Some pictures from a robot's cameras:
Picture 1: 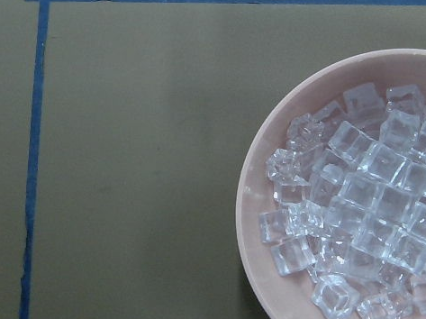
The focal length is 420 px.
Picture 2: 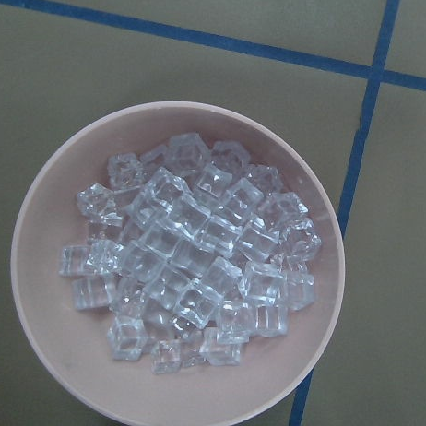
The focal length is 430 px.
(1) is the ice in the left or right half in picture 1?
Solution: right
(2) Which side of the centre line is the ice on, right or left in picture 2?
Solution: left
